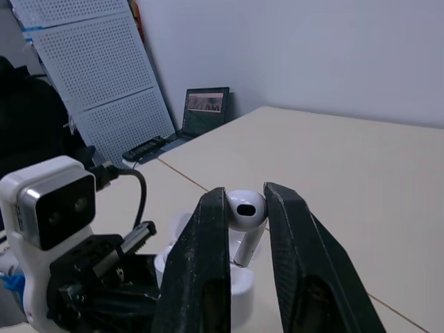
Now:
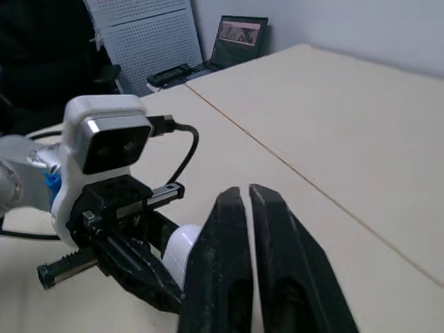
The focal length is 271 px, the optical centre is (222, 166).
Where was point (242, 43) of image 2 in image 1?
[209, 111]
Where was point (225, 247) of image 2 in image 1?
on the gripper
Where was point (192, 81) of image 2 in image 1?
[167, 153]
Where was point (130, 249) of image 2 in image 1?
on the gripper
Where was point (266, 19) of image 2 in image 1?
[227, 87]
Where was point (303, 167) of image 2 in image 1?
hidden
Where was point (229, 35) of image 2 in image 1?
[196, 105]
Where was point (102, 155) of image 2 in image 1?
moved
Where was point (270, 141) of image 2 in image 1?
hidden
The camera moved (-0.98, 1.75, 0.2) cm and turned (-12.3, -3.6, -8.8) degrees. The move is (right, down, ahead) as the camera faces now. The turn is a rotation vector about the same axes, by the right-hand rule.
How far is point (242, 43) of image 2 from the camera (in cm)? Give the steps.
Match in image 1: (209, 111)
Lens distortion: small
Corrected for the turn = (209, 111) rotated by (12.3, 3.6, 8.8) degrees = (240, 47)
Disparity in y = 47 - 43 = 4 px, too small to triangulate
Depth by eye ≈ 104.4 cm
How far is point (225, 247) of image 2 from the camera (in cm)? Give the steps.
Match in image 1: it moves with the camera, so can't triangulate
Depth by eye ≈ 6.4 cm
